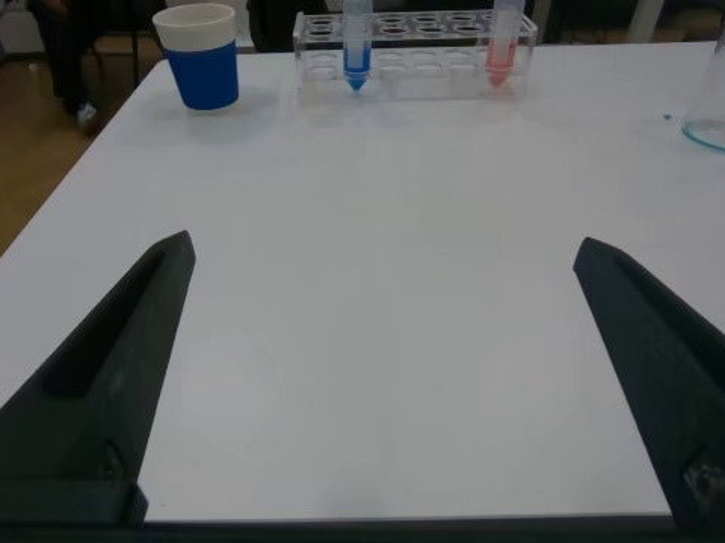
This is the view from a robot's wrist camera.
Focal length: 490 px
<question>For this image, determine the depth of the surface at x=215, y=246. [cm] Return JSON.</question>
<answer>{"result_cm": 34.4}</answer>
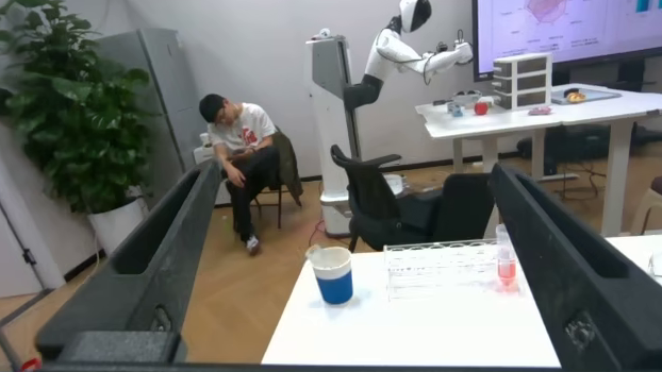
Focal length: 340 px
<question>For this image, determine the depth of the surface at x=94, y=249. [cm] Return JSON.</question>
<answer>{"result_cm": 269.6}</answer>
